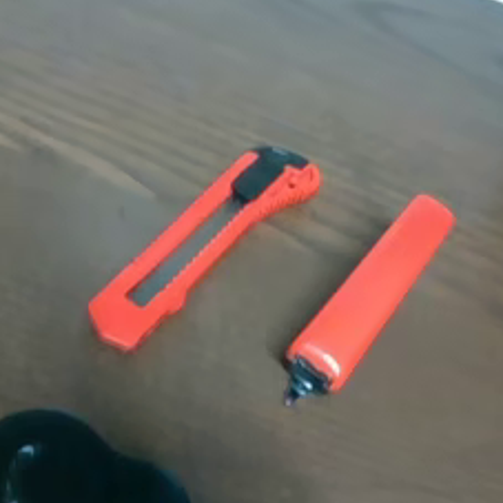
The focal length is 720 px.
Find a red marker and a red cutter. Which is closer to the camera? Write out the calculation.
Red marker: at (335, 340), depth ~ 25.6 cm
Red cutter: at (271, 178), depth ~ 32.6 cm
Compare the depths: 25.6 < 32.6
Closer to the camera: red marker
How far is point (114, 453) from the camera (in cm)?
22.0
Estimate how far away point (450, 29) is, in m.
0.518
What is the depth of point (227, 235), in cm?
30.0
